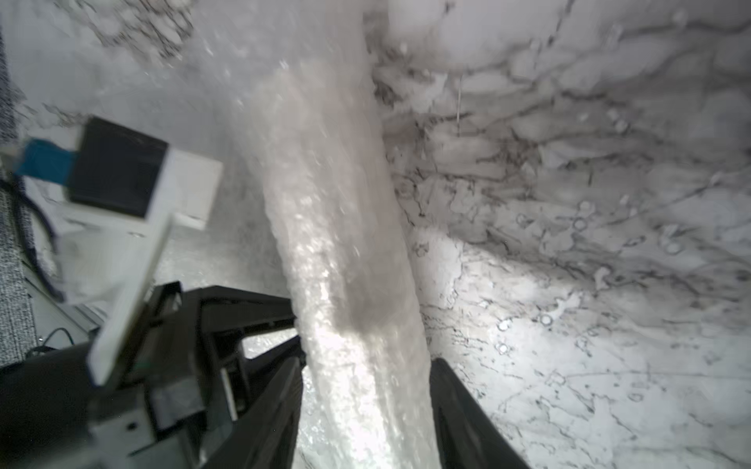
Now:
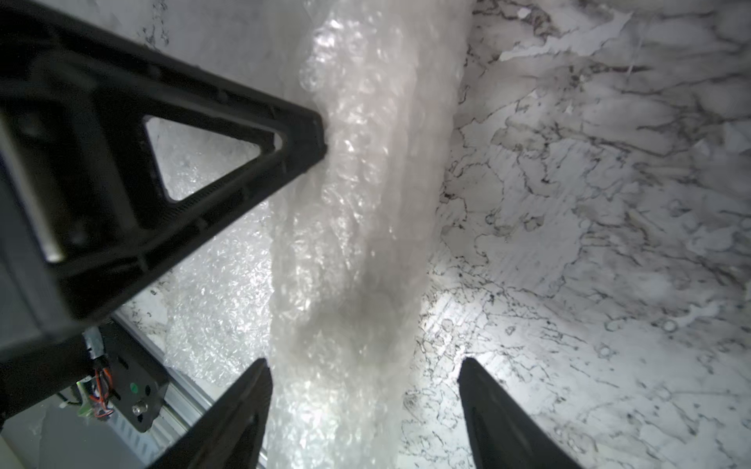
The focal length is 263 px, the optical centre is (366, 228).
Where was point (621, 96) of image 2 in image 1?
[457, 139]
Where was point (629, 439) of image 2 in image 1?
[543, 422]
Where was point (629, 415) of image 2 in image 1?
[537, 401]
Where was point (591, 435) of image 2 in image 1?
[513, 423]
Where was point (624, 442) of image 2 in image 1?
[540, 425]
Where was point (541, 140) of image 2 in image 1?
[410, 183]
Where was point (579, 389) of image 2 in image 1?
[492, 384]
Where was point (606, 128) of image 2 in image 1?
[453, 165]
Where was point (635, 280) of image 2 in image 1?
[509, 284]
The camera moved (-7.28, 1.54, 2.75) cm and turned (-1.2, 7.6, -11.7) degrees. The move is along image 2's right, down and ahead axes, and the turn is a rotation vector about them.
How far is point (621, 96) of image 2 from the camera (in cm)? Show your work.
Match in image 1: (457, 139)
Lens distortion: small, but non-square pixels can throw off triangulation
Depth ~ 11.3 cm
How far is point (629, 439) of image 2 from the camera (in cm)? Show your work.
Match in image 1: (543, 422)
Lens distortion: small, but non-square pixels can throw off triangulation
Depth ~ 12.8 cm
